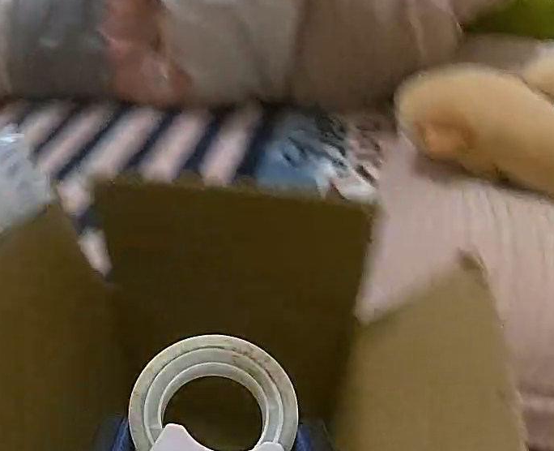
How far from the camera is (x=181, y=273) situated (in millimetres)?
239

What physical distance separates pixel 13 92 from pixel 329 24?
1.506 feet

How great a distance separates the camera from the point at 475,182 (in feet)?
1.30

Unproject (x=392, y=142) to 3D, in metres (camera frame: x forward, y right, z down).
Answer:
(0.589, 0.140, -0.102)

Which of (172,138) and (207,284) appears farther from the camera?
(172,138)

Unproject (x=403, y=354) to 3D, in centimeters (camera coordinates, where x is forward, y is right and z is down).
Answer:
(18.8, 5.1, 4.9)

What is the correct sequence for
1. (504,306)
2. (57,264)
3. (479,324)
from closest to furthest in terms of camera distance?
1. (479,324)
2. (57,264)
3. (504,306)

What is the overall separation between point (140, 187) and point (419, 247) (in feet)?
0.68

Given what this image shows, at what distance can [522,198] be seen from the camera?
1.229 ft

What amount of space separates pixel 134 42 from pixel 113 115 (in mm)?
105

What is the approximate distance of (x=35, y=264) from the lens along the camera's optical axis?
188mm

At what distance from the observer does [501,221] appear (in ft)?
1.11

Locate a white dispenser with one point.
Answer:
[215, 400]

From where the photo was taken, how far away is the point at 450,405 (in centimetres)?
14.9

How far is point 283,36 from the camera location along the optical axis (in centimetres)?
58.2

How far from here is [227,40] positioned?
23.23 inches

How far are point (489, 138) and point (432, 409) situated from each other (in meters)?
0.32

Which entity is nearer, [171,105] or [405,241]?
[405,241]
